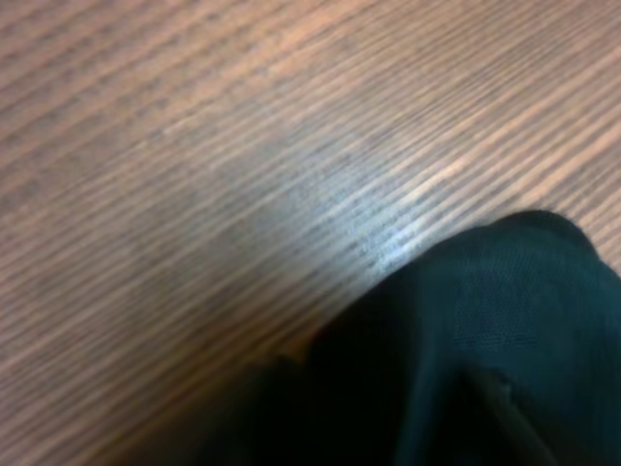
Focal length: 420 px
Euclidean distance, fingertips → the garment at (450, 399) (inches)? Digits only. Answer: 0.8
